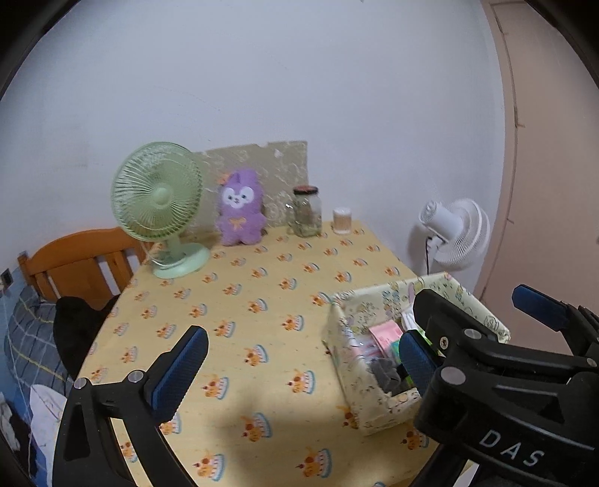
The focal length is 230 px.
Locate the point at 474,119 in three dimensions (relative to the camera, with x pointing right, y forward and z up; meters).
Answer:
(0.789, 0.678, 0.655)

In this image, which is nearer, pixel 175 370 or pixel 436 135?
pixel 175 370

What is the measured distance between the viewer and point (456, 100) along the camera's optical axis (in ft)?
2.072

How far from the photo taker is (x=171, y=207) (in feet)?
1.366

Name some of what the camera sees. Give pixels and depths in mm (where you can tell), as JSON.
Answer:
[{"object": "purple plush toy", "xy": [240, 208], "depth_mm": 612}, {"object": "glass jar", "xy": [307, 211]}, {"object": "green desk fan", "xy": [160, 202], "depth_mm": 389}, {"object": "small tan container", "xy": [341, 221], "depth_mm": 674}, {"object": "white floor fan", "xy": [455, 232], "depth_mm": 691}, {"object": "wooden chair", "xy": [78, 263]}]

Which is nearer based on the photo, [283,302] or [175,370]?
[175,370]

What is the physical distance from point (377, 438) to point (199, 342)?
0.232m

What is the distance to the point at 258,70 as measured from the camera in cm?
50.6

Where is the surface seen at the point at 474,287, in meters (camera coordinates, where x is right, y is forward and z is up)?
(1.071, 1.131, -0.154)

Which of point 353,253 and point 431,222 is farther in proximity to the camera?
point 431,222

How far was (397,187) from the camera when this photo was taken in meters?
0.784

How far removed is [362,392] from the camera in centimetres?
17.9

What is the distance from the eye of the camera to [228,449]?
18.9 centimetres

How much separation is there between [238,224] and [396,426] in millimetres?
587

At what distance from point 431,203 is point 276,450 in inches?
31.99

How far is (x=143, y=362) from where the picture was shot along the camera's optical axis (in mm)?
287

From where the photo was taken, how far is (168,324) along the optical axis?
370 millimetres

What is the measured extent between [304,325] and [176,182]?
37.8cm
